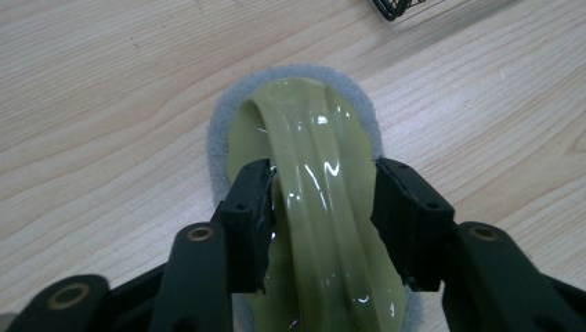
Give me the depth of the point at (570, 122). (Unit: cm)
15.8cm
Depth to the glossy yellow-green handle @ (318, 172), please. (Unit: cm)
10.0cm
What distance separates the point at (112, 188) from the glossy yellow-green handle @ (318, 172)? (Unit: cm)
11.1cm
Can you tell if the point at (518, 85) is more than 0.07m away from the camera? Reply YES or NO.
YES
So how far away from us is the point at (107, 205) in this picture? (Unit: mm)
148mm
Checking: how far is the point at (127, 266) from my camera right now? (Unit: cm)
14.0cm
